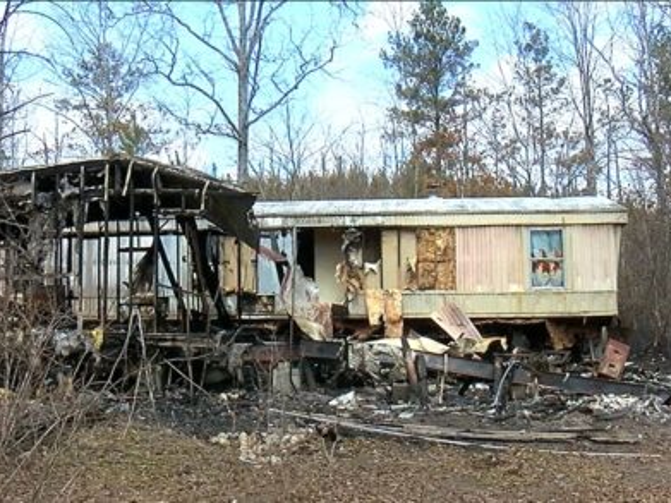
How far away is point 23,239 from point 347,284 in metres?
9.37

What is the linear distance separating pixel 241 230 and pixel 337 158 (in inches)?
832

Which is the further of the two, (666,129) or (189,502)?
(666,129)

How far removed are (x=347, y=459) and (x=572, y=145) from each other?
26694 mm

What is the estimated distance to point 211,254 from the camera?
18.3m

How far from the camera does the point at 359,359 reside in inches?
640

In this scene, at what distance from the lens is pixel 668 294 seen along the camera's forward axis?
91.8 feet

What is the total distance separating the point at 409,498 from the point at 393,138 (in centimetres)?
2923

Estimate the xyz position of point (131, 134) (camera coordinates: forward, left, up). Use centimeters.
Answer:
(3330, 685, 391)

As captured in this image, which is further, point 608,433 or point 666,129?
point 666,129

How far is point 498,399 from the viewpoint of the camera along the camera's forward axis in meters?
12.9

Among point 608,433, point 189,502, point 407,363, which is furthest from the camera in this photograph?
point 407,363

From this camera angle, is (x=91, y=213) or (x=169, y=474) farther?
(x=91, y=213)

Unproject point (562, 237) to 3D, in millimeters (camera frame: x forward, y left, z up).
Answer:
(20370, -4670, 283)

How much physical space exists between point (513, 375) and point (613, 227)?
7595mm

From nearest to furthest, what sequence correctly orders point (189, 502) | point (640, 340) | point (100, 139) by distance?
point (189, 502) < point (640, 340) < point (100, 139)

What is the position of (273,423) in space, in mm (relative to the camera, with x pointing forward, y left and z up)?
(11587, 721, -2006)

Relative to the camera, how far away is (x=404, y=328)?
2052 cm

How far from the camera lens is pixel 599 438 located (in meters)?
10.9

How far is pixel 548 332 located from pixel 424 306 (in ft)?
8.76

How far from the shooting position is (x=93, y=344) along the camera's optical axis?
42.5 feet

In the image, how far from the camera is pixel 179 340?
43.7 ft

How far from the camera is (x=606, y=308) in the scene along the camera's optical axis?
20157mm
